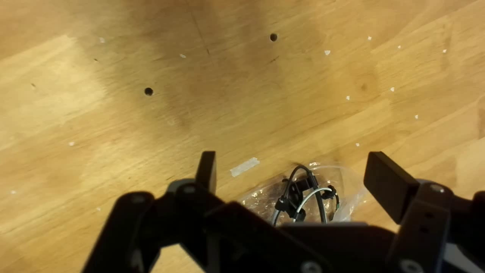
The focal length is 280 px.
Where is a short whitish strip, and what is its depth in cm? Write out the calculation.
Location: (244, 167)
Endpoints: (231, 174), (257, 159)
Apparent span = √((257 − 231)² + (174 − 159)²) = 30 px
True span ≈ 4.2 cm
Distance from the camera = focal length × true span / apparent span = 280 × 4.2 / 30 = 39.2 cm
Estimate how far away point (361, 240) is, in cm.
8.8
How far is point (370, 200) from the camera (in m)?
0.46
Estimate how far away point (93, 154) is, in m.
0.34
